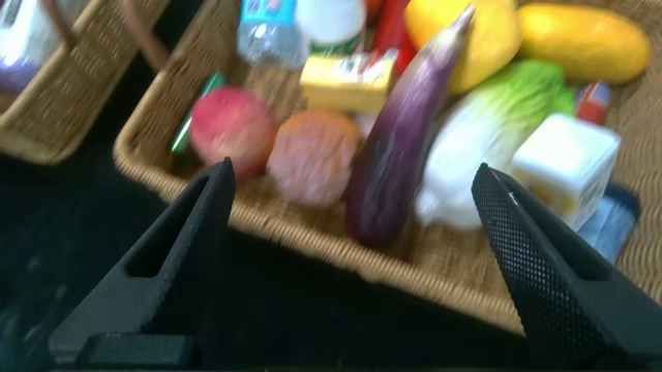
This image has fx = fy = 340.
From the image, the width of the purple eggplant @ column 385, row 180 is estimated at 41mm.
The longest side of the purple eggplant @ column 385, row 180 is approximately 149mm.
From where the picture was taken, the white container @ column 564, row 159 is about 193mm away.
The vector from the purple eggplant @ column 385, row 180 to the white container @ column 564, row 159 has a length of 104mm.
